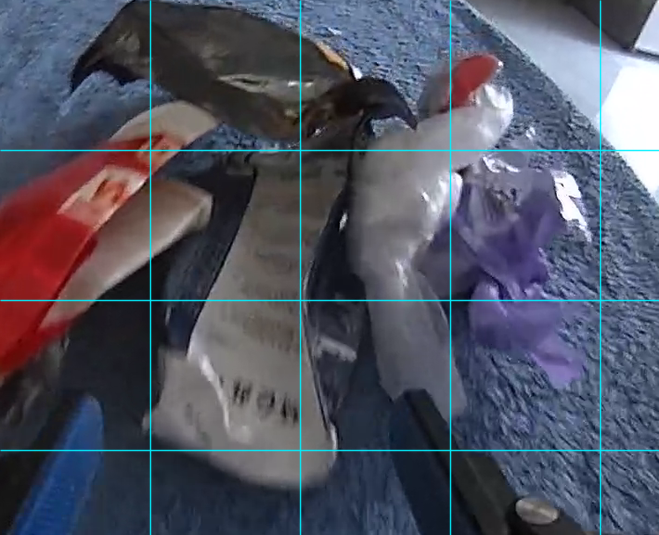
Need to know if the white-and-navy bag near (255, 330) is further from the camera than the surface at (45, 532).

Yep

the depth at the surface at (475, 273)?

About 0.187 m

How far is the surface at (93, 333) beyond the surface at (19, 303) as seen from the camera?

About 0.045 m

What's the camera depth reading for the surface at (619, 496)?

About 0.198 m

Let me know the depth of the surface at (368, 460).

About 0.175 m

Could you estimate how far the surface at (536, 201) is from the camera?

About 0.192 m

